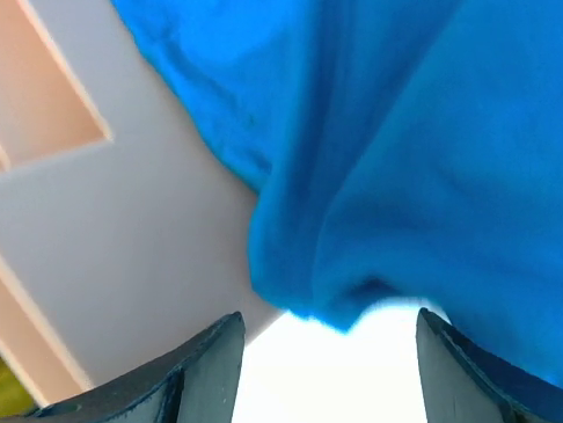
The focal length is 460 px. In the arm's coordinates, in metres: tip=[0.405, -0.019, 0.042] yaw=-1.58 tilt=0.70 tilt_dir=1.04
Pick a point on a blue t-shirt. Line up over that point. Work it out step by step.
Blue t-shirt: pixel (473, 148)
Going straight down, the gripper lands at: (333, 316)
Offset right in the image ≈ 0.033 m
Offset up in the image ≈ 0.059 m
Image right, in the arm's axes = (cos(yaw), sin(yaw)) = (cos(-1.58), sin(-1.58)) = (-0.009, -1.000)
Image up, in the arm's axes = (-sin(yaw), cos(yaw)) = (1.000, -0.009)
Move = offset right × image right + offset up × image up = 0.033 × (-0.009, -1.000) + 0.059 × (1.000, -0.009) = (0.059, -0.034) m
Goal = tip + move = (0.405, -0.019) + (0.059, -0.034) = (0.464, -0.053) m
Distance to move = √(0.059² + (-0.034)²) = 0.068 m
Lined up already (within 0.02 m)? 0.068 ≥ 0.02, so no
